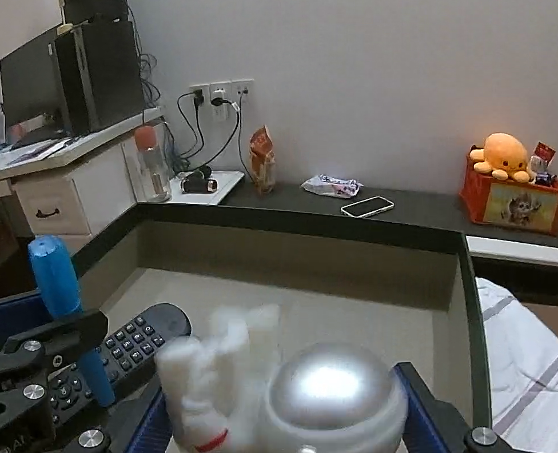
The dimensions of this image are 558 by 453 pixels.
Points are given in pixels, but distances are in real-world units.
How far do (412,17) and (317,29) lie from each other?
29.6cm

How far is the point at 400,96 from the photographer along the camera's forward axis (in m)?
1.020

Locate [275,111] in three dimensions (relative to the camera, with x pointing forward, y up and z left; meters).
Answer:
(1.150, 0.392, 0.011)

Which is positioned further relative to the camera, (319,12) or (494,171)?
(319,12)

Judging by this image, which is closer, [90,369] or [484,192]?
[90,369]

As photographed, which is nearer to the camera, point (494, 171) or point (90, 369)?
point (90, 369)

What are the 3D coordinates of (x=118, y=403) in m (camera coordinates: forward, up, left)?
(0.177, -0.103, 0.099)

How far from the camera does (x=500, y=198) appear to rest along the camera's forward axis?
876 millimetres

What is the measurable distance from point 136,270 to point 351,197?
0.886 metres

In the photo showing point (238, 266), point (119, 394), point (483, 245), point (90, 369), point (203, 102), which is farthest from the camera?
point (203, 102)

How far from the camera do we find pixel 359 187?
3.770 ft

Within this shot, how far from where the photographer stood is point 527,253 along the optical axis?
79.0 centimetres

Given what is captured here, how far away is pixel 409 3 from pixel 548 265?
0.857m

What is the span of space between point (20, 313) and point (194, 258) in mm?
178

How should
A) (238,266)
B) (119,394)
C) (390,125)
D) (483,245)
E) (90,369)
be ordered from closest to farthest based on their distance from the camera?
(90,369) < (119,394) < (238,266) < (483,245) < (390,125)

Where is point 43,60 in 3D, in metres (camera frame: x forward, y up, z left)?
(1.057, 0.698, 0.918)

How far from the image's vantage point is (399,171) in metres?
1.142

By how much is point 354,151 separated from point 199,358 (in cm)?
114.8

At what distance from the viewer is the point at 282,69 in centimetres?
107.4

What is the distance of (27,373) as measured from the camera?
9.1cm

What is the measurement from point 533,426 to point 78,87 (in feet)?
4.001

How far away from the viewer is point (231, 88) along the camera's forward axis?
1142mm

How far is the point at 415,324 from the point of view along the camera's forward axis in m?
0.221
